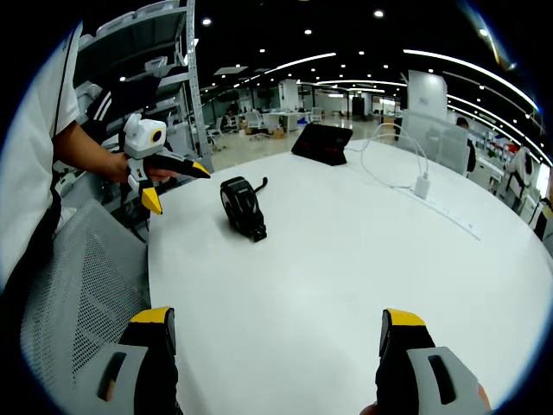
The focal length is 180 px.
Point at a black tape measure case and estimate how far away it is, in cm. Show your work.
Location: (238, 198)
Edges: (243, 233), (244, 179)
Size in pixels = sqrt((244 - 243)**2 + (233 - 179)**2) = 54 px
Actual size ~ 9.0 cm
Depth = focal length * actual size / size in pixels = 180 * 9.0 / 54 = 30.0 cm
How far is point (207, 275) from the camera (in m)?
0.238
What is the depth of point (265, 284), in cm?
22.2
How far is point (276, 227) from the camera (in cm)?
31.5
